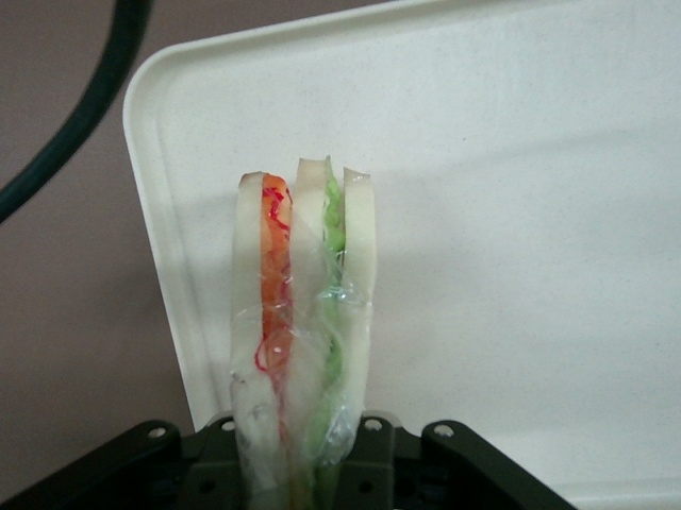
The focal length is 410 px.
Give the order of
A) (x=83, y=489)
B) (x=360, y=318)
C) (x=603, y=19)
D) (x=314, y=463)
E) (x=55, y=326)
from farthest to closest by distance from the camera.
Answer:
1. (x=55, y=326)
2. (x=603, y=19)
3. (x=360, y=318)
4. (x=314, y=463)
5. (x=83, y=489)

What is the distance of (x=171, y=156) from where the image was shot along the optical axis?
20.5 cm

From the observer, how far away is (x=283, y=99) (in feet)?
0.645

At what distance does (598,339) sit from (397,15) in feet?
0.607

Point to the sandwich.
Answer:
(303,330)

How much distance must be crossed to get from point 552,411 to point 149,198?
0.770ft

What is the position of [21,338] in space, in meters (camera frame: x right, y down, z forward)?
(-0.185, 0.045, 0.236)

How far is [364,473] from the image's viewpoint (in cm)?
9.1

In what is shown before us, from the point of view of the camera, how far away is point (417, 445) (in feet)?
0.370

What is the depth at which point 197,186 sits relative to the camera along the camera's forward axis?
0.681 feet

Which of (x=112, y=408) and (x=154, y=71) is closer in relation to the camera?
(x=154, y=71)

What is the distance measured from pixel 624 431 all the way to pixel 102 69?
0.324 meters

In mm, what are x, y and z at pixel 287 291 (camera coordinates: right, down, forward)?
(-18, 10, 135)

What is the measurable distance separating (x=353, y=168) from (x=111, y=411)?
198 millimetres

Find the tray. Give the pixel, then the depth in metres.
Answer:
(511,213), 0.198 metres

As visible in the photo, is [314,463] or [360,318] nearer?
[314,463]

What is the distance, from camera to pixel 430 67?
0.189 m

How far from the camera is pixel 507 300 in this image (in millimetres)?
207

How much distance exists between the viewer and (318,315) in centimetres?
13.2
